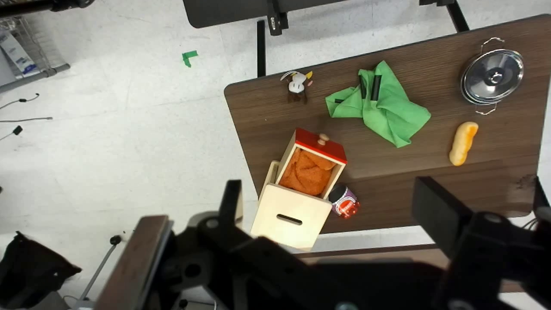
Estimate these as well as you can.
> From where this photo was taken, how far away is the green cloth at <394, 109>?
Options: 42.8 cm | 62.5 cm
62.5 cm
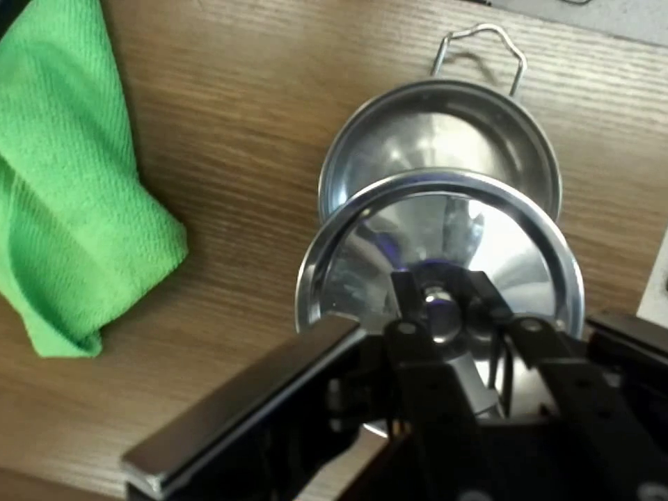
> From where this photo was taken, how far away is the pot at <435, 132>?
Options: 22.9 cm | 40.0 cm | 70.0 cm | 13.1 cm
22.9 cm
